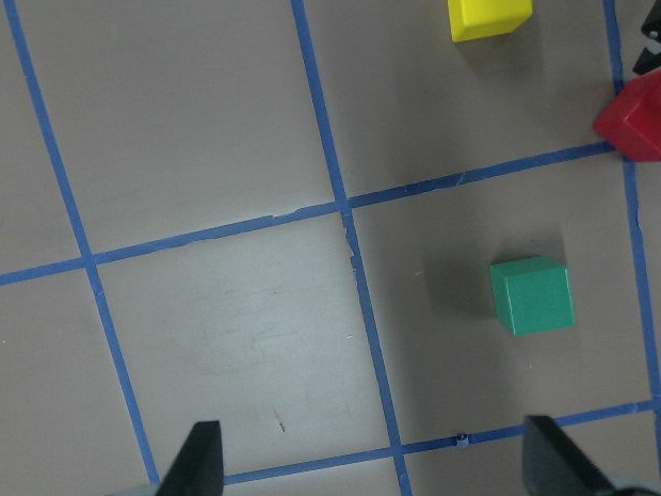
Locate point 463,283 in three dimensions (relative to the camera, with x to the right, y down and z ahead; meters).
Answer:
(0.117, 0.031, 0.437)

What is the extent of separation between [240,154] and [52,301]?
22.5 centimetres

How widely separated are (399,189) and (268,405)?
0.235 m

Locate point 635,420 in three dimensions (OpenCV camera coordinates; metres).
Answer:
(0.280, 0.158, 0.450)

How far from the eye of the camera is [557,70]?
0.405m

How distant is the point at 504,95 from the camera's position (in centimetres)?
41.0

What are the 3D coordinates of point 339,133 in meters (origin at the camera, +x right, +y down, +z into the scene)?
(0.008, -0.097, 0.421)

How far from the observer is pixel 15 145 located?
1.434 feet

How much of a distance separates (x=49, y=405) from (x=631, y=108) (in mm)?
568

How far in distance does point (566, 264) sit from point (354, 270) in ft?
0.604

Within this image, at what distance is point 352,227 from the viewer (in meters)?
0.434

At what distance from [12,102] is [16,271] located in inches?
5.95

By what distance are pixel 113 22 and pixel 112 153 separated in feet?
0.354

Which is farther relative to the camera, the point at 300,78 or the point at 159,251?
the point at 159,251

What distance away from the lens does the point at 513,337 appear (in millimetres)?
443

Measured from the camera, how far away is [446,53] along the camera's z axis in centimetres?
40.6

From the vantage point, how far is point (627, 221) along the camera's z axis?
422 mm

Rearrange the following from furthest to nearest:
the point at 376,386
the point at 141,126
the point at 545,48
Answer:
the point at 376,386 → the point at 141,126 → the point at 545,48

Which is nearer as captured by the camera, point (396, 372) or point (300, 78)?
point (300, 78)

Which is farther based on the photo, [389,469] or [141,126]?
[389,469]

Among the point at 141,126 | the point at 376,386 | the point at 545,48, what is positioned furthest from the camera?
the point at 376,386

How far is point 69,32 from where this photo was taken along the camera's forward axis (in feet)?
1.374

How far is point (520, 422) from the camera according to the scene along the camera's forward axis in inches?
17.94
